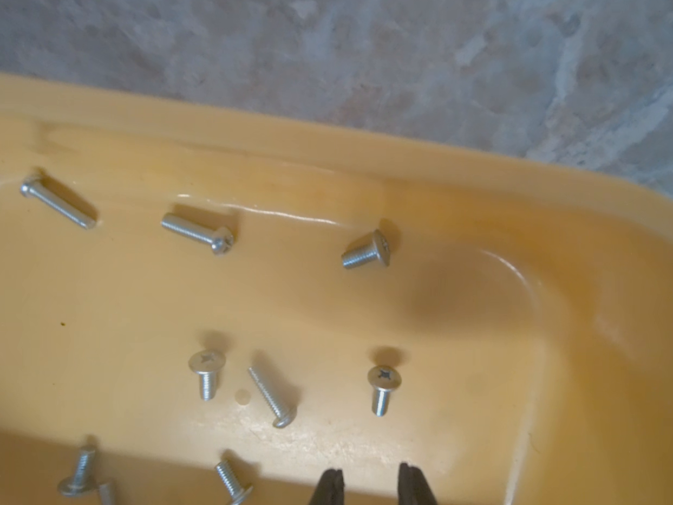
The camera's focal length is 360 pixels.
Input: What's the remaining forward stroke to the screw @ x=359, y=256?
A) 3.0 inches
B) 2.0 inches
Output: B
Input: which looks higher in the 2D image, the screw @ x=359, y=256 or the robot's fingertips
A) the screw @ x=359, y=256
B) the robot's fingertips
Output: A
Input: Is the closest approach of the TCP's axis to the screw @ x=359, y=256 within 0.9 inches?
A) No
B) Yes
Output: A
